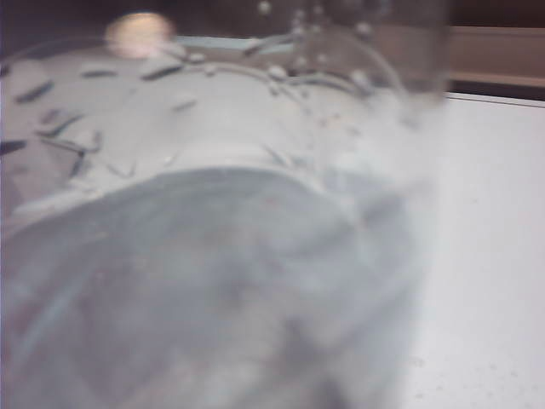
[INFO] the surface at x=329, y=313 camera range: 0.21m
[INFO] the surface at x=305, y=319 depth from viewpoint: 0.20m
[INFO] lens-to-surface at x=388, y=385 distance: 0.17m
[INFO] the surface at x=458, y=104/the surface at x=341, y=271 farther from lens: the surface at x=458, y=104
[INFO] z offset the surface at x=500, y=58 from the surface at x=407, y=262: 0.25m
